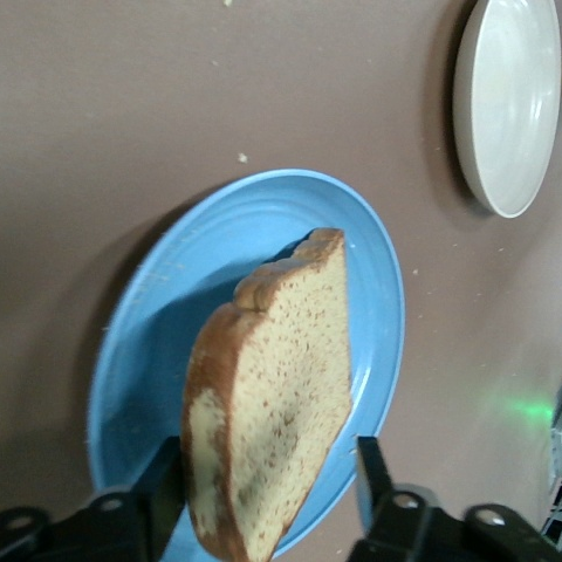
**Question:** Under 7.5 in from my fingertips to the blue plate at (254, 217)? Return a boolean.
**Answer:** True

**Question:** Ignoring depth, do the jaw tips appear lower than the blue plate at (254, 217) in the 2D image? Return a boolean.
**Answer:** True

